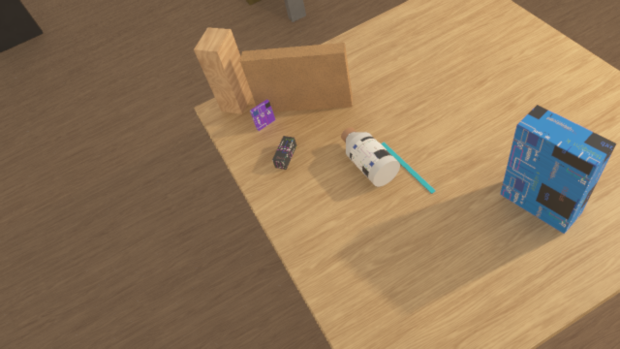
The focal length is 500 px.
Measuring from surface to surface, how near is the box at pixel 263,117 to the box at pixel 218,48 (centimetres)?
6
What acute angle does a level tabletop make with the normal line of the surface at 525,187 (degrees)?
0
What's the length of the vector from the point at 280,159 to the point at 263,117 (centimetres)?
12
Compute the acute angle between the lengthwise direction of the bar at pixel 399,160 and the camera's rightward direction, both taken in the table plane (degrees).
57
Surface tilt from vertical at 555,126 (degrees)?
90
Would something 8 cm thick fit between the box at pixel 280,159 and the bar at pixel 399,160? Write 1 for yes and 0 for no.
1
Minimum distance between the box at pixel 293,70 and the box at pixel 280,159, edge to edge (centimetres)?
9
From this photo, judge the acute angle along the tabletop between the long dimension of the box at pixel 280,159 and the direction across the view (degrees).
71
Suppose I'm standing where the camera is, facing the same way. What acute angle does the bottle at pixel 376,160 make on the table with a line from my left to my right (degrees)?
58
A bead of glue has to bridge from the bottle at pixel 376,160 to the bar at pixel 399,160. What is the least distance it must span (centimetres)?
2
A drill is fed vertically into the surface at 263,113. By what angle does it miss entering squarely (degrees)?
90
